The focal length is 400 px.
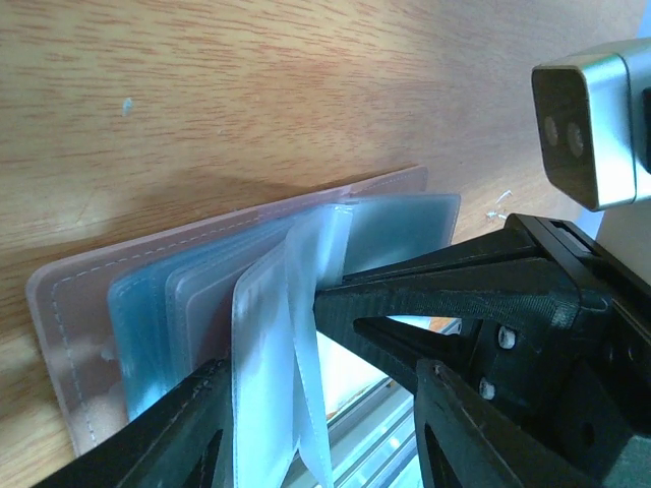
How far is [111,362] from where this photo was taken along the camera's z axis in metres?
0.098

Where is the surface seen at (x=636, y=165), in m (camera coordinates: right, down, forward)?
(0.080, -0.019, 0.101)

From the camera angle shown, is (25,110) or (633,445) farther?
(633,445)

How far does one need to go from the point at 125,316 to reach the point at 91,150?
1.55 inches

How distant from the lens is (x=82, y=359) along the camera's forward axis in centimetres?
9.3

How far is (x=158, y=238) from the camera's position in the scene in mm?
98

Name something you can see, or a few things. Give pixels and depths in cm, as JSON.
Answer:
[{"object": "pinkish cover", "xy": [71, 305], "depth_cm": 8.8}, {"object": "loose sleeve", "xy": [270, 386], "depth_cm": 12.8}]

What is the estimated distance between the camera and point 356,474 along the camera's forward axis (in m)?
0.232

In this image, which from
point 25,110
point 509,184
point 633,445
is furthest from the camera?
point 509,184

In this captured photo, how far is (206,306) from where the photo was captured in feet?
0.334

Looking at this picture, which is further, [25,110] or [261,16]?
[261,16]

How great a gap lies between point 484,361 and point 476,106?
14.4 centimetres

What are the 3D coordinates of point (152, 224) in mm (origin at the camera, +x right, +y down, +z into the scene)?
(-41, -4, 96)

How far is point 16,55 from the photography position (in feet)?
0.225

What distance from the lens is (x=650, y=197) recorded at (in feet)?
0.339

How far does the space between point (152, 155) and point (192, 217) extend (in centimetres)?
1.9

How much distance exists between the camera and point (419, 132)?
176mm

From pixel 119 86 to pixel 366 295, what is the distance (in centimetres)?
8.7
